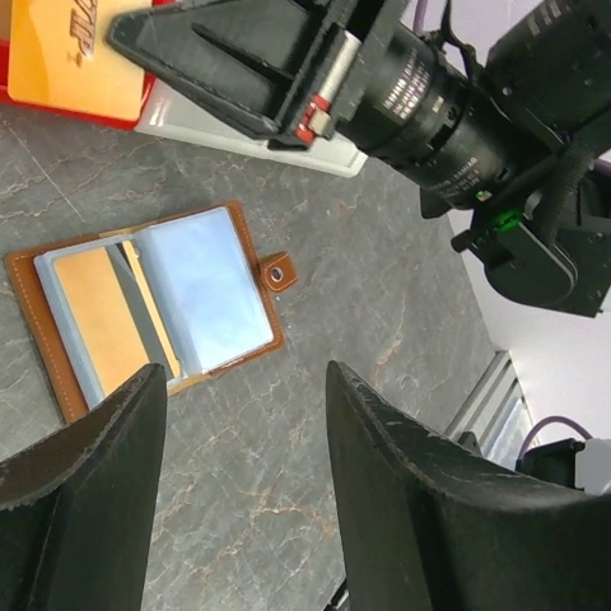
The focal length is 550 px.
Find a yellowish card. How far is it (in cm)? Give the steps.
Location: (69, 75)
Endpoints: (10, 52), (125, 59)
Apparent size = sqrt((125 - 10)^2 + (59 - 52)^2) = 115 px
Physical size ≈ 4.5 cm
Distance = focal length * physical size / apparent size = 550 * 4.5 / 115 = 21.5 cm
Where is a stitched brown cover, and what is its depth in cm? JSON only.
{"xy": [19, 260], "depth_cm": 27.9}
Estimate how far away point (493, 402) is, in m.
0.70
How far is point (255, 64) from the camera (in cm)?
23.9
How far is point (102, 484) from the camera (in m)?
0.08
